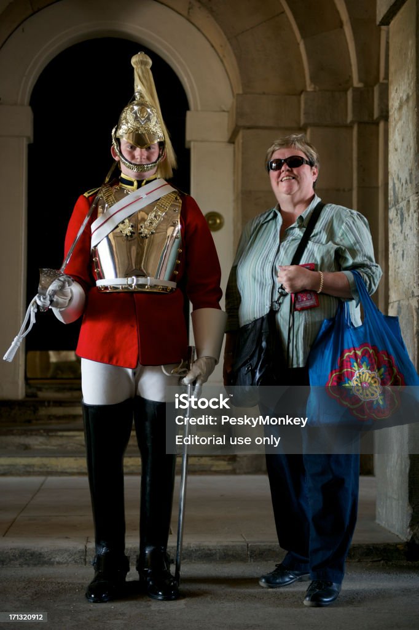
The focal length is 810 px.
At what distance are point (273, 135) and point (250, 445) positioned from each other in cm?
293

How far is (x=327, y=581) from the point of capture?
3479 mm

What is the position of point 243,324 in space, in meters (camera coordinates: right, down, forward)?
(0.16, 0.04, 3.69)

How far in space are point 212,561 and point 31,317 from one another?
1.78 meters

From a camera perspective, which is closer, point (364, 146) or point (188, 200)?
point (188, 200)

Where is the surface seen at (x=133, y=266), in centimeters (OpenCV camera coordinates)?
(-33, -21, 356)

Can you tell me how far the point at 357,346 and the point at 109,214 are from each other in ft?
4.08

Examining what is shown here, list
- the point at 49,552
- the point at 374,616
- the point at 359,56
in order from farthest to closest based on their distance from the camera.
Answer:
1. the point at 359,56
2. the point at 49,552
3. the point at 374,616

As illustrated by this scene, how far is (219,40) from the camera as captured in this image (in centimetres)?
807

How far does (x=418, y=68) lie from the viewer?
14.9 ft

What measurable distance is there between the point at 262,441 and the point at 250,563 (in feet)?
2.92

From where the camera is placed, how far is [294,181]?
3.67 m

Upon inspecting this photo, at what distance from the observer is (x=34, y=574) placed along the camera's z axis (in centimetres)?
411

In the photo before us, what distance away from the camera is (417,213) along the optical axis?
4484 millimetres

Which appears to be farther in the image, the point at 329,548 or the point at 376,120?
the point at 376,120

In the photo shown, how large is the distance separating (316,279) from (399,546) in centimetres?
182

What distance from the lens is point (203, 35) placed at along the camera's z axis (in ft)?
27.5

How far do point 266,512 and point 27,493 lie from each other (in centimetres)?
187

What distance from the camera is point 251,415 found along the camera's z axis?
471cm

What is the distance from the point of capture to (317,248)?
11.8 ft

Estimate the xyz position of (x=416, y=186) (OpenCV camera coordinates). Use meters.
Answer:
(1.15, -0.71, 4.50)

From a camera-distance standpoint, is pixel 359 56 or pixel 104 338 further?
pixel 359 56

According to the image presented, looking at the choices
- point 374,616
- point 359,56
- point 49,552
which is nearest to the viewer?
point 374,616
